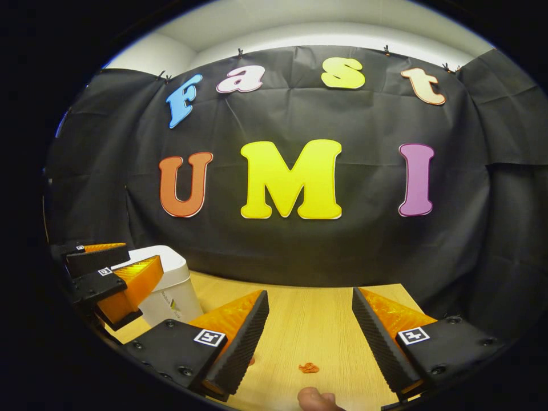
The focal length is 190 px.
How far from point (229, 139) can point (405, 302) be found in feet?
3.24

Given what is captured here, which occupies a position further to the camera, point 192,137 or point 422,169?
point 192,137

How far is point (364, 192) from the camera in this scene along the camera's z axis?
1.908ft

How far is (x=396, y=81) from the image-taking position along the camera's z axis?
50.1cm

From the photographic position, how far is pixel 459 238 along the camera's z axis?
0.45 meters

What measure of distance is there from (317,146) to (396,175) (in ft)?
1.03

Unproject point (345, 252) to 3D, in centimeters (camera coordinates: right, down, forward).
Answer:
(25.7, 19.5, 61.2)

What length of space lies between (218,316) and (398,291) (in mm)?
737

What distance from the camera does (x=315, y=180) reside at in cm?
62.5

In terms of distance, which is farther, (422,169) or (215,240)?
(215,240)

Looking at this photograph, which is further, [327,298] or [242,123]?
[242,123]

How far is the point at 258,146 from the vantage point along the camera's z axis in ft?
2.21

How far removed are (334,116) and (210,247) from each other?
784 millimetres

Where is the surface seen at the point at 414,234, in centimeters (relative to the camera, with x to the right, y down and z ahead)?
(52.1, 12.3, 53.0)

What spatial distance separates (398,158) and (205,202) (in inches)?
30.69

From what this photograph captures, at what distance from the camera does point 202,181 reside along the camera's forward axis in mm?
725

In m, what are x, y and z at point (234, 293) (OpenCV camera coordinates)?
(-0.178, 0.403, 0.662)

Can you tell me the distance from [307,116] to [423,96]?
54.1 cm

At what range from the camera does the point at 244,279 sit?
74.1cm

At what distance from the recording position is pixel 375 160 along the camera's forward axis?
0.57 metres

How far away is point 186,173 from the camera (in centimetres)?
74.5
